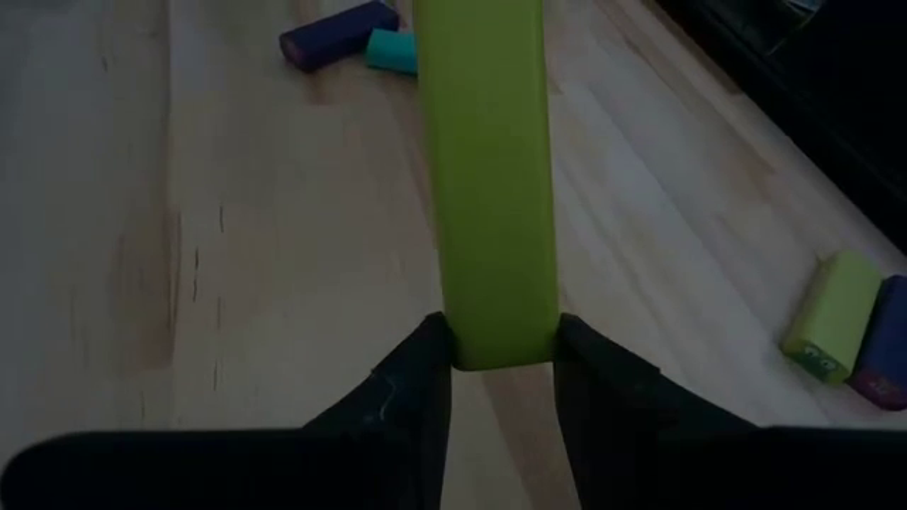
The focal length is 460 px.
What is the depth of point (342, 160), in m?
0.236
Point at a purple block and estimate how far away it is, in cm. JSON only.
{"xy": [876, 381], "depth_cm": 20.1}
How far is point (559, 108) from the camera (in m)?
0.292
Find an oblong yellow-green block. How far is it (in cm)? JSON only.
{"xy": [483, 92], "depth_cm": 8.6}
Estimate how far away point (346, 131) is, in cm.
24.8
